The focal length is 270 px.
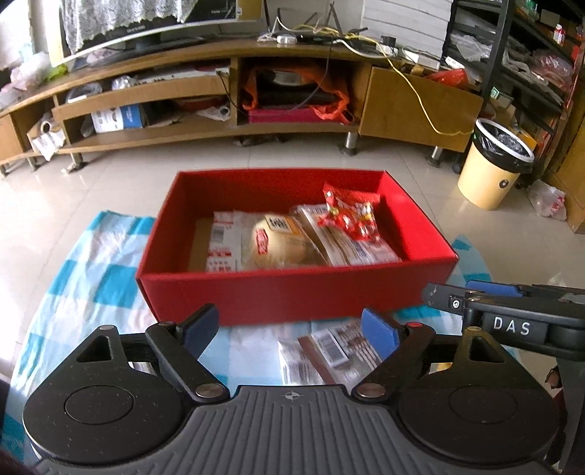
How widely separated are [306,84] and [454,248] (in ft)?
2.325

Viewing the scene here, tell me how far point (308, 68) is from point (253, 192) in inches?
24.68

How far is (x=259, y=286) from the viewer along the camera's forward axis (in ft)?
0.674

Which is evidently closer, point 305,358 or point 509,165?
point 305,358

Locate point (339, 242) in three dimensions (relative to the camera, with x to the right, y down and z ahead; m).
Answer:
(0.052, -0.006, 0.298)

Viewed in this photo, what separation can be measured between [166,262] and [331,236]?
17.7 cm

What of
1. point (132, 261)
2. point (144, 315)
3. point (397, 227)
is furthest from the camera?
point (397, 227)

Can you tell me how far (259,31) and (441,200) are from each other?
0.950 metres

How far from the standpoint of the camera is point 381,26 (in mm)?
785

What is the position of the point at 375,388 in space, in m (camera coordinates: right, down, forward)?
(0.021, 0.036, 0.060)

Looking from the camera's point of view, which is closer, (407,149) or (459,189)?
(459,189)

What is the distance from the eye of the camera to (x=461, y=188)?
2.911 ft

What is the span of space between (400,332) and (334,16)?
3.490 feet

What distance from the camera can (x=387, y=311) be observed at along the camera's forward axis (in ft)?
0.855

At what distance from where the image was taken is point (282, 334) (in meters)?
0.243

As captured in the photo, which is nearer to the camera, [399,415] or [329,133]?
[399,415]

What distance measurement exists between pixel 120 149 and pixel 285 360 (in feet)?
3.683

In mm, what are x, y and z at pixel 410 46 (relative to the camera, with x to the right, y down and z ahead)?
(493, -837, 828)

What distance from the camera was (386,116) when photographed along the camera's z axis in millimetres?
758

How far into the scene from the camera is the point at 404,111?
28.93 inches

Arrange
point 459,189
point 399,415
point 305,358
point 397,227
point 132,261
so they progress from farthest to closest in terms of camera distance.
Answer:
point 459,189 → point 397,227 → point 132,261 → point 305,358 → point 399,415

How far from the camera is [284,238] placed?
0.849 feet

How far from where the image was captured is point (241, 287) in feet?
0.666
